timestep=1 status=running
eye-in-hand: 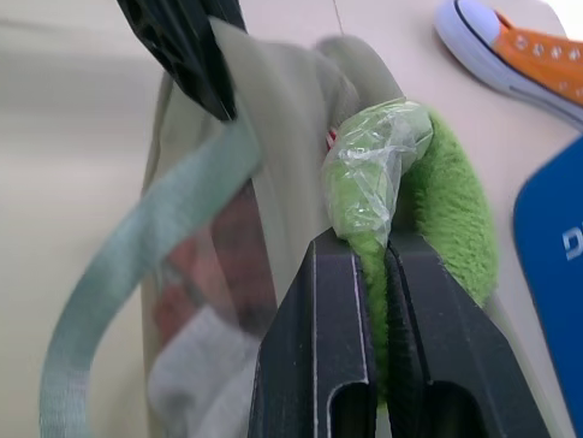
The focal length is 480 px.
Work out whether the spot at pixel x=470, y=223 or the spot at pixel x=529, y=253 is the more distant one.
The spot at pixel x=529, y=253.

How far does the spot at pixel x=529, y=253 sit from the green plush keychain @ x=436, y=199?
295 millimeters.

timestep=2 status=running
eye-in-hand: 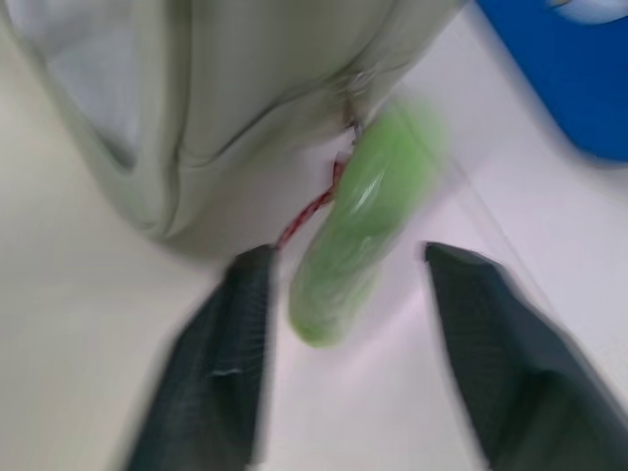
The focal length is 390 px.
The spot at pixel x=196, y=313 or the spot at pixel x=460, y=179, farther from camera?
The spot at pixel x=460, y=179.

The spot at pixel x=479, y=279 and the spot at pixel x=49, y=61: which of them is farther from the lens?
The spot at pixel x=49, y=61.

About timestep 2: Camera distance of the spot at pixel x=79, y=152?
135 millimeters.

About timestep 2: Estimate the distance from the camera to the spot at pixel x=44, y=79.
140 millimeters.

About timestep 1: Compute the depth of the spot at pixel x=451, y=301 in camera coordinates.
66 millimeters.

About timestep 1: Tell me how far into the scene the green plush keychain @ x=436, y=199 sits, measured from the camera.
100 millimeters.

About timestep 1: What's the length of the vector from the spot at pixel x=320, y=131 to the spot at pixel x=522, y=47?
421 millimeters.

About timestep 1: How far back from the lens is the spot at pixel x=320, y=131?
115 millimeters.

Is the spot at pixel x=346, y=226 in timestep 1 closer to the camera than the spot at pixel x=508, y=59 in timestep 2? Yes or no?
Yes.

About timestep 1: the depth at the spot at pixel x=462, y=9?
449 millimeters.

